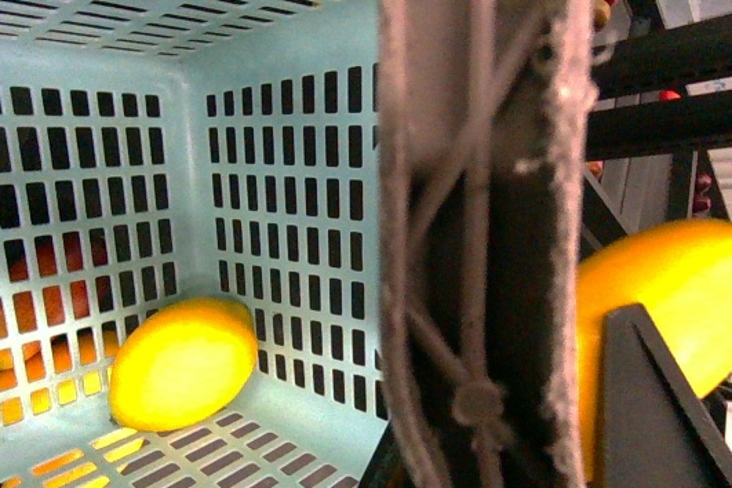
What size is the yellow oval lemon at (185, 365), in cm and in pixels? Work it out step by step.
True size: about 7.7 cm
Endpoints: (110, 365), (255, 365)
Size in pixels = 255 - 110 = 145 px
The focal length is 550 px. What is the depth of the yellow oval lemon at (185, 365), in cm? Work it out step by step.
Distance from the camera = focal length * true size / size in pixels = 550 * 7.7 / 145 = 29.2 cm
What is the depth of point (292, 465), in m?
0.287
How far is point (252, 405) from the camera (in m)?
0.327
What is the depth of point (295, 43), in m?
0.256
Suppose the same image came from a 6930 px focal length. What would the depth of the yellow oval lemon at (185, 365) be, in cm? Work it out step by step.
Distance from the camera = focal length * true size / size in pixels = 6930 * 7.7 / 145 = 368.0 cm
